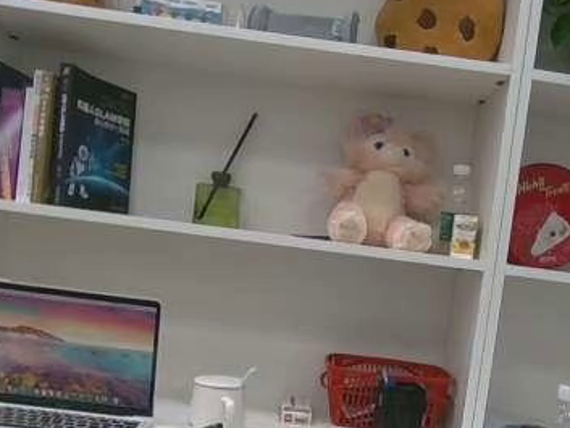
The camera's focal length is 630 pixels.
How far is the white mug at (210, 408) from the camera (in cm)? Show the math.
Real size: about 8.4 cm
Edge pixels: (191, 408), (242, 409)
Size in the image = sqrt((242 - 191)^2 + (409 - 408)^2) = 51 px
Distance from the camera = focal length * real size / size in the image = 630 * 8.4 / 51 = 103.8 cm
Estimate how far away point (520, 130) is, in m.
1.094
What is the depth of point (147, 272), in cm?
132.4
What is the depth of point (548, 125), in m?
1.324
